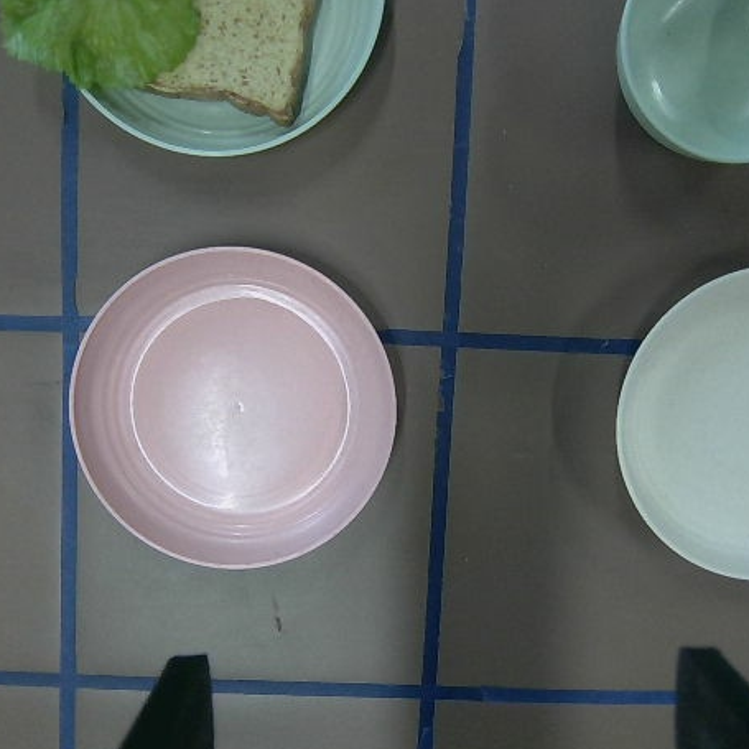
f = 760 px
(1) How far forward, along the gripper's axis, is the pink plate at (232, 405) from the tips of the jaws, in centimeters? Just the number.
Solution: 34.1
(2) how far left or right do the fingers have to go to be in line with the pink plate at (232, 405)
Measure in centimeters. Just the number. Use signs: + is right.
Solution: -11.1
